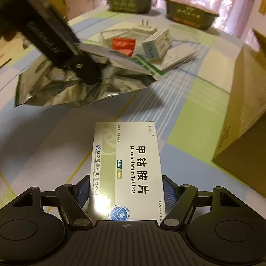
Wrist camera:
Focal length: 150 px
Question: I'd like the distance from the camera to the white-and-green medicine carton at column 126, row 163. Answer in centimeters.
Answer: Looks like 13.3 centimeters.

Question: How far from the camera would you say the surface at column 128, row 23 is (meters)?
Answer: Maybe 0.394 meters.

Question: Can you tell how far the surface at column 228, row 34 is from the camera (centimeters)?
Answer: Close to 45.0 centimeters.

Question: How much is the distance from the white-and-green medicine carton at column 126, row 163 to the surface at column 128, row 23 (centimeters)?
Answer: ~45.4 centimeters

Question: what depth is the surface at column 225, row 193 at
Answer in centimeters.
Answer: Somewhere near 7.5 centimeters.

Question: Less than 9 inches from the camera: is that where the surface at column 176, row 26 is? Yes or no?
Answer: no

